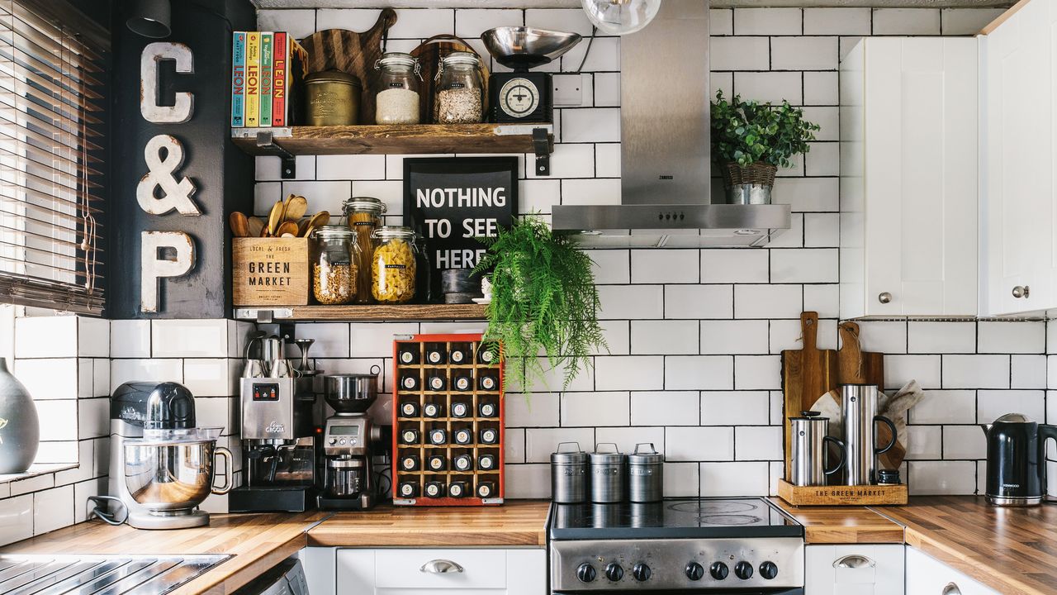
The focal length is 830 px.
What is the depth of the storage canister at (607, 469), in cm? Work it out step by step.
Edge pixels: (607, 442), (607, 503)
Actual size ≈ 19.3 cm
Size in the image = 503 − 442 = 61 px
Distance = focal length × actual size / size in the image = 830 × 19.3 / 61 = 262.6 cm
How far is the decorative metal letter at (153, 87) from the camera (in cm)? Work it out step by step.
Edge pixels: (167, 41), (167, 123)
Actual size ≈ 26.0 cm
Size in the image = 123 − 41 = 82 px
Distance = focal length × actual size / size in the image = 830 × 26.0 / 82 = 263.2 cm
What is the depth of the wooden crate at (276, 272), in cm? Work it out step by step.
Edge pixels: (232, 272), (311, 272)
Actual size ≈ 24.9 cm
Size in the image = 311 − 232 = 79 px
Distance = focal length × actual size / size in the image = 830 × 24.9 / 79 = 261.6 cm
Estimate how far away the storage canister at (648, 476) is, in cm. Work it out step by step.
Edge pixels: (645, 442), (645, 503)
Actual size ≈ 19.3 cm
Size in the image = 503 − 442 = 61 px
Distance = focal length × actual size / size in the image = 830 × 19.3 / 61 = 262.6 cm
